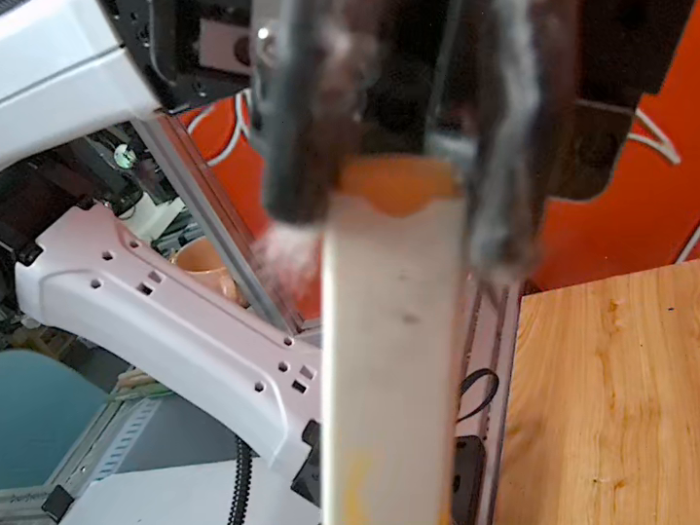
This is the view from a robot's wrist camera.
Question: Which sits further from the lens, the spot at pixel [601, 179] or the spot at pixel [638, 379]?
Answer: the spot at pixel [638, 379]

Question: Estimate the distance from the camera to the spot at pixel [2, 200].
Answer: 38 centimeters

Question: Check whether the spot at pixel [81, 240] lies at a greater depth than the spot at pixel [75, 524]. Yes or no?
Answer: no

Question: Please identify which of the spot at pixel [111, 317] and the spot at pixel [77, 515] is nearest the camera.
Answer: the spot at pixel [111, 317]

